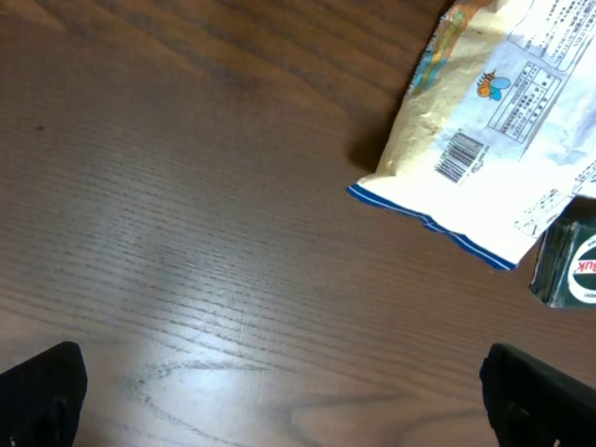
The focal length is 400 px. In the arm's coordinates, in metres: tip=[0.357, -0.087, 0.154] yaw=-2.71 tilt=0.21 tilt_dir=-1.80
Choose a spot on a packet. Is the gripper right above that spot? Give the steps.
Packet: at (543, 73)
Spot straight below the gripper: (245, 203)
Offset right in the picture ~ 0.153 m
Offset up in the picture ~ 0.076 m
Picture right, in the arm's axes = (cos(yaw), sin(yaw)) = (cos(-2.71), sin(-2.71)) = (-0.908, -0.418)
Picture up, in the arm's axes = (-sin(yaw), cos(yaw)) = (0.418, -0.908)
Move = offset right * picture right + offset up * picture up = 0.153 * (-0.908, -0.418) + 0.076 * (0.418, -0.908) = (-0.107, -0.133) m
New position = tip + move = (0.357, -0.087) + (-0.107, -0.133) = (0.250, -0.220) m
Length of the move = sqrt((-0.107)**2 + (-0.133)**2) = 0.171 m
Lined up (within 0.02 m)? 0.171 >= 0.02, so no
